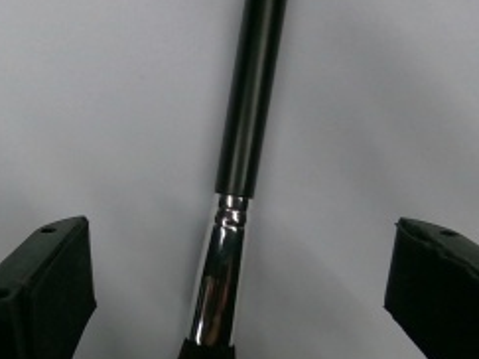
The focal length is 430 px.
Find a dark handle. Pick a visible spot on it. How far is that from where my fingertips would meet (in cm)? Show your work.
Where the fingertips would meet: at (235, 251), depth ≈ 11.2 cm
Dark handle: at (233, 152), depth ≈ 12.3 cm
Forward = object depth - fingertip depth = 12.3 - 11.2 = 1.1 cm
Right of the fingertips ≈ 0.0 cm
Down from the fingertips ≈ -2.8 cm
Distance = √(forward² + right² + down²) = √(1.1² + 0.0² + (-2.8)²) = 3.0 cm
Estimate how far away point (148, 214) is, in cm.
13.6
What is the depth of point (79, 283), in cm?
9.0
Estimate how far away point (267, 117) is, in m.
0.12
